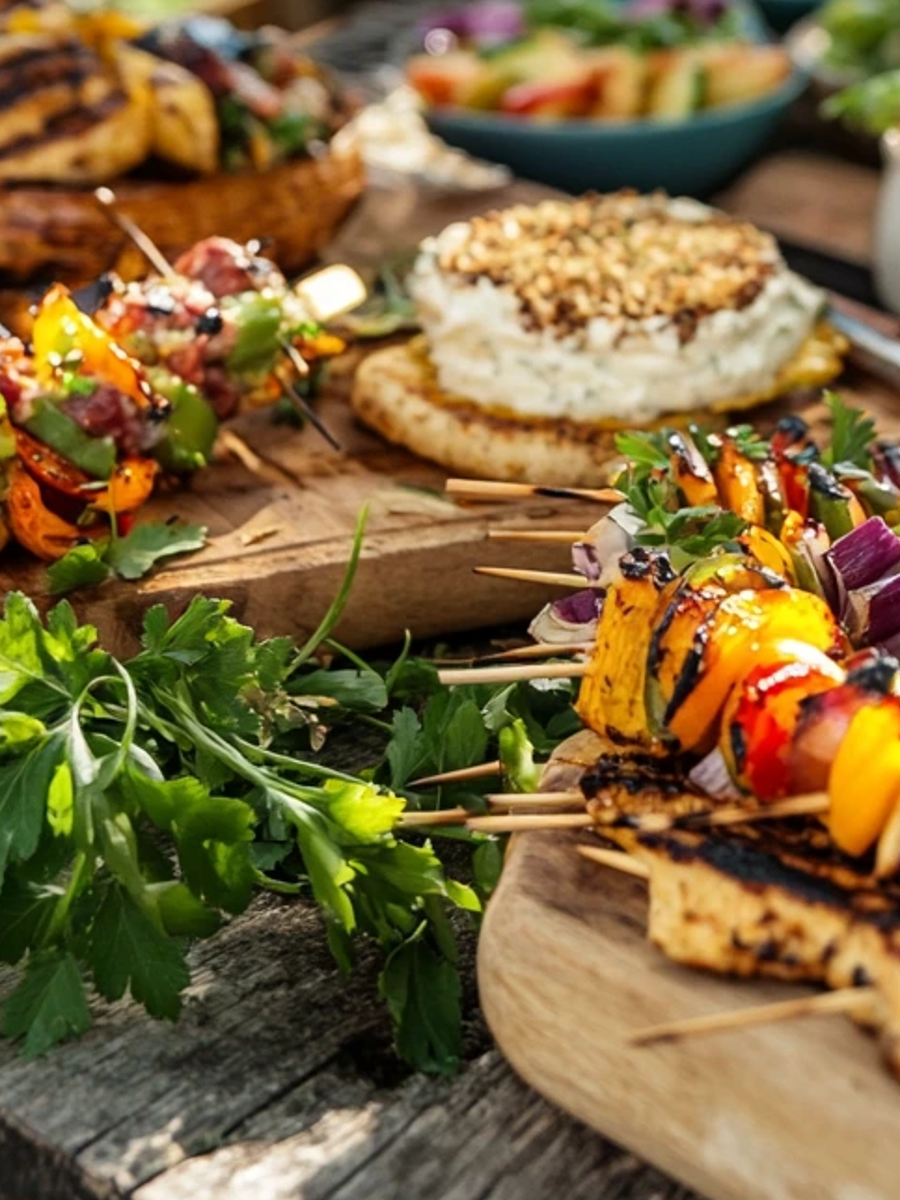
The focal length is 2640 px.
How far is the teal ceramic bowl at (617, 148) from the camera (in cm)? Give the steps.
Opposite edges: (428, 124), (806, 86)
Real size ≈ 14.9 cm
Size in pixels = √((806 − 428)² + (124 − 86)²) = 380 px
Depth = focal length × real size / size in pixels = 2640 × 14.9 / 380 = 103.5 cm
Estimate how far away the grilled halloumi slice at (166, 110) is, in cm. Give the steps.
Opposite edges: (119, 45), (215, 172)
Real size ≈ 5.5 cm
Size in pixels = √((215 − 119)² + (172 − 45)²) = 159 px
Depth = focal length × real size / size in pixels = 2640 × 5.5 / 159 = 91.3 cm
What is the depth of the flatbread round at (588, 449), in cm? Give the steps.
Opposite edges: (351, 387), (840, 371)
Real size ≈ 14.9 cm
Size in pixels = √((840 − 351)² + (387 − 371)²) = 489 px
Depth = focal length × real size / size in pixels = 2640 × 14.9 / 489 = 80.4 cm
